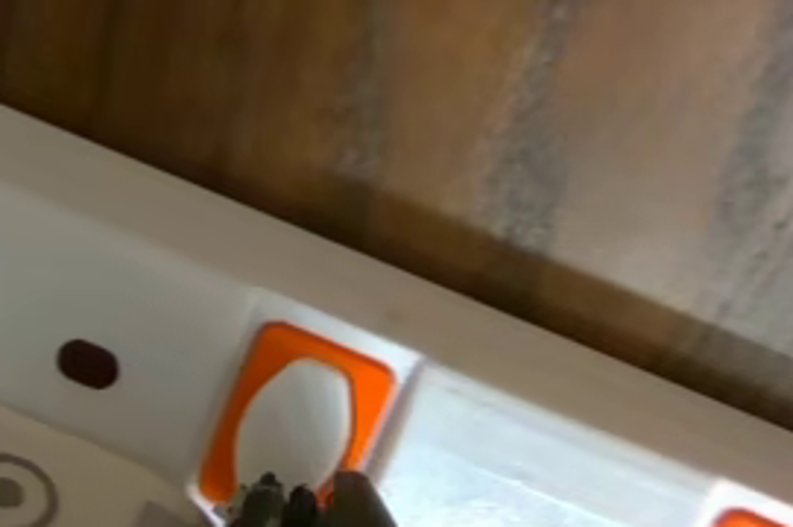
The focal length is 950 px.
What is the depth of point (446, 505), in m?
0.101
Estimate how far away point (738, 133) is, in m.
0.102
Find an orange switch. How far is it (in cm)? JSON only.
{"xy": [297, 364], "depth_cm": 10.0}
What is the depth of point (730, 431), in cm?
11.0
